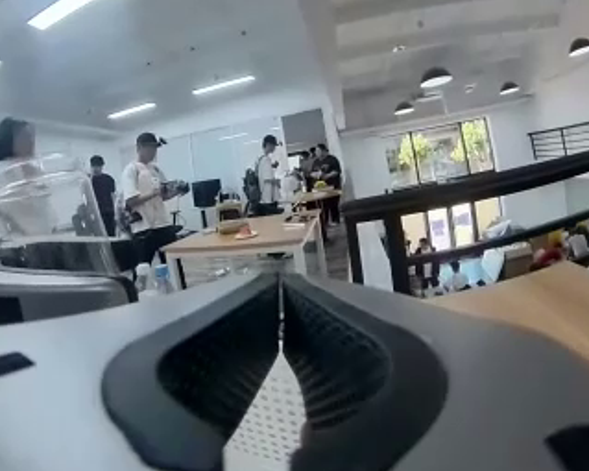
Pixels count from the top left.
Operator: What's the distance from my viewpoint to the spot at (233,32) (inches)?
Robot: 143.1
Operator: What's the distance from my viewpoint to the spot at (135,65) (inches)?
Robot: 160.5
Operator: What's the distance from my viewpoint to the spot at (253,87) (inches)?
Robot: 196.9
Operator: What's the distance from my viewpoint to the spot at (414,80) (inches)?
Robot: 202.1
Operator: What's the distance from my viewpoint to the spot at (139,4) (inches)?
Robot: 96.8
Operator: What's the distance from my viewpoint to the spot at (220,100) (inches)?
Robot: 202.9
